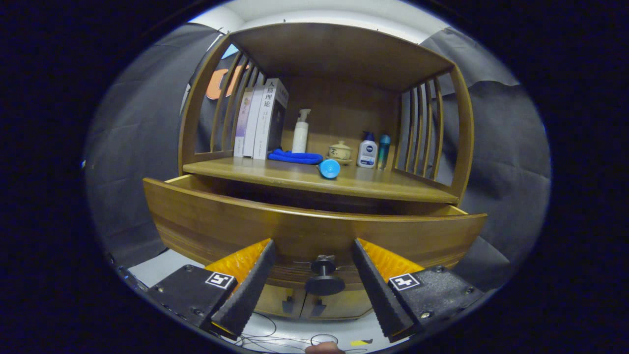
Looking at the white-and-blue lotion bottle at (367, 150) and the curved-front brown wooden drawer at (314, 231), the one further back is the white-and-blue lotion bottle.
In the depth comparison of the point at (331, 117) and the point at (228, 246), the closer one is the point at (228, 246).
Between the point at (222, 96) and the white pump bottle at (300, 132), the one that comes first in depth is the point at (222, 96).
The real-world distance between the point at (205, 183) and the curved-front brown wooden drawer at (314, 231) is approximately 23.9 cm.
The range from the camera to the small cream lidded ceramic pot at (340, 151) is 47.1 cm.
The point at (263, 111) has a depth from the camera of 36.2 cm.
The camera is separated from the point at (429, 205) by 26.6 cm.
